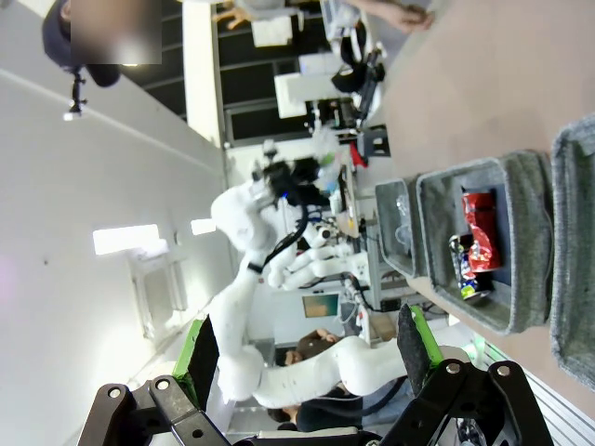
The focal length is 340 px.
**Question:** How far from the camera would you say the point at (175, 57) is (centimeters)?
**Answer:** 515.8 cm

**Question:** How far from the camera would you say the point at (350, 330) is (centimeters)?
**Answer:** 269.1 cm

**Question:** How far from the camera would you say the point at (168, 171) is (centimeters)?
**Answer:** 366.6 cm

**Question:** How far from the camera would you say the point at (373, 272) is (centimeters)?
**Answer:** 221.9 cm

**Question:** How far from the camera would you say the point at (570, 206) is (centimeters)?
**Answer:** 24.2 cm

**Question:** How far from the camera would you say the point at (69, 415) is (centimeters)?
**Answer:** 141.6 cm

